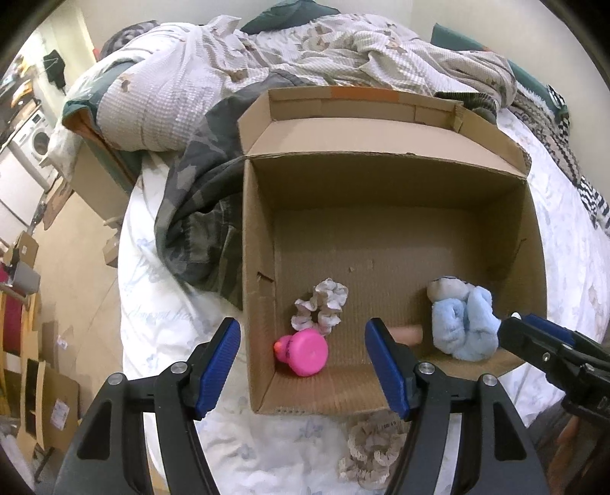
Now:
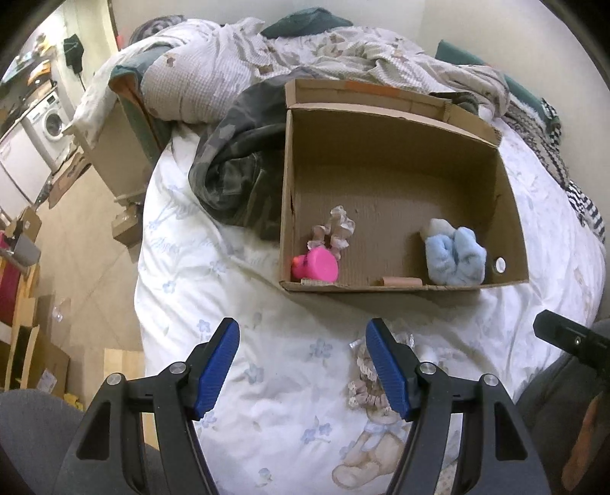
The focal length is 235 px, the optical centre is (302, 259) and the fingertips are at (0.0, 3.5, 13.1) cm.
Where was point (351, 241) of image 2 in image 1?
[344, 313]
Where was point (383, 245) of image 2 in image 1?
[382, 311]
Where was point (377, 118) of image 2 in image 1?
[362, 157]
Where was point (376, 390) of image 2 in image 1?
[366, 467]
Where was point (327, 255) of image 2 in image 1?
[313, 339]
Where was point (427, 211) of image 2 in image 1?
[435, 259]
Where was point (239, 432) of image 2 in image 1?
out of view
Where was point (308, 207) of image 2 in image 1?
[290, 271]
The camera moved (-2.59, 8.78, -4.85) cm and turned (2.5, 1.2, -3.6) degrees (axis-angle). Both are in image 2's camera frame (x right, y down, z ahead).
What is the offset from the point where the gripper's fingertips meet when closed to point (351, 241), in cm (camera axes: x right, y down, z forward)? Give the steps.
In image 1: (344, 313)
Lens distortion: small
With the camera's turn undone = (344, 313) rotated by (-2.5, -1.2, 3.6) degrees = (336, 326)
Disparity in y = 326 - 241 = 85 px
Pixels from centre = 326 - 259 = 67 px
Depth = (focal length * move down - pixels from centre * move ahead) / disparity = (235 * 8.78 - 67 * (-4.85)) / 85 = (2063.3 - (-324.95)) / 85 = 2388.25 / 85 = 28.1 cm
Right of the camera = (x - centre x) * depth / focal length = (351 - 302) * 28.1 / 235 = 5.9 cm
Down from the camera = (y - centre y) * depth / focal length = (241 - 259) * 28.1 / 235 = -2.2 cm
Offset = (right, down, depth) - fingertips = (5.9, -2.2, 28.1) - (0.0, 3.5, 13.1) = (5.9, -5.7, 15.0) cm
Between the fingers? no
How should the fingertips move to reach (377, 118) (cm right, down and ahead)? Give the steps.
In image 1: (362, 157)
Lens distortion: too large to triangulate
Depth ~ 21.5 cm
Right of the camera ~ 8.2 cm
Down from the camera ~ -15.4 cm
Offset = (right, down, depth) - fingertips = (8.2, -15.4, 21.5) - (0.0, 3.5, 13.1) = (8.2, -18.9, 8.4) cm
Between the fingers? no
